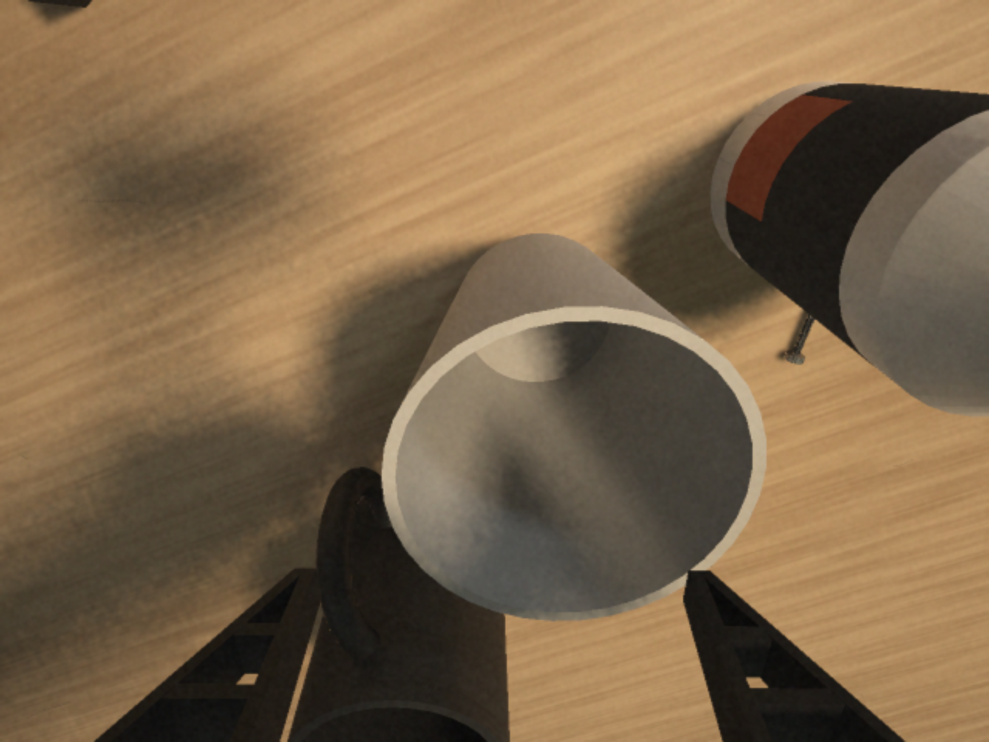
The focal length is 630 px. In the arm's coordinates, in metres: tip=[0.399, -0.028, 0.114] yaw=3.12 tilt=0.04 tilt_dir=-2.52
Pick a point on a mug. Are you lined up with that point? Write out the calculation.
Mug: at (402, 643)
Spot straight below the gripper: (492, 334)
Offset right in the image ≈ -0.030 m
Offset up in the image ≈ -0.066 m
Image right, in the arm's axes = (cos(yaw), sin(yaw)) = (cos(3.12), sin(3.12)) = (-1.000, 0.022)
Image up, in the arm's axes = (-sin(yaw), cos(yaw)) = (-0.022, -1.000)
Move = offset right × image right + offset up × image up = -0.030 × (-1.000, 0.022) + (-0.066) × (-0.022, -1.000) = (0.031, 0.065) m
Goal = tip + move = (0.399, -0.028) + (0.031, 0.065) = (0.430, 0.037) m
Length of the move = √(0.031² + 0.065²) = 0.072 m
Lined up (within 0.02 m)? 0.072 ≥ 0.02, so no
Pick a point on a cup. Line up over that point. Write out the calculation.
Cup: at (569, 441)
Spot straight below the gripper: (492, 334)
Offset right in the image ≈ 0.025 m
Offset up in the image ≈ -0.023 m
Image right, in the arm's axes = (cos(yaw), sin(yaw)) = (cos(3.12), sin(3.12)) = (-1.000, 0.022)
Image up, in the arm's axes = (-sin(yaw), cos(yaw)) = (-0.022, -1.000)
Move = offset right × image right + offset up × image up = 0.025 × (-1.000, 0.022) + (-0.023) × (-0.022, -1.000) = (-0.024, 0.024) m
Goal = tip + move = (0.399, -0.028) + (-0.024, 0.024) = (0.375, -0.004) m
Length of the move = √((-0.024)² + 0.024²) = 0.034 m
Lined up before the move (within 0.02 m)? 0.034 ≥ 0.02, so no
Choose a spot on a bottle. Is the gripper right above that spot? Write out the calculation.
Bottle: at (872, 224)
Spot straight below the gripper: (492, 334)
Offset right in the image ≈ 0.075 m
Offset up in the image ≈ 0.061 m
Image right, in the arm's axes = (cos(yaw), sin(yaw)) = (cos(3.12), sin(3.12)) = (-1.000, 0.022)
Image up, in the arm's axes = (-sin(yaw), cos(yaw)) = (-0.022, -1.000)
Move = offset right × image right + offset up × image up = 0.075 × (-1.000, 0.022) + 0.061 × (-0.022, -1.000) = (-0.076, -0.059) m
Goal = tip + move = (0.399, -0.028) + (-0.076, -0.059) = (0.323, -0.087) m
Length of the move = √((-0.076)² + (-0.059)²) = 0.096 m
Lined up (within 0.02 m)? 0.096 ≥ 0.02, so no
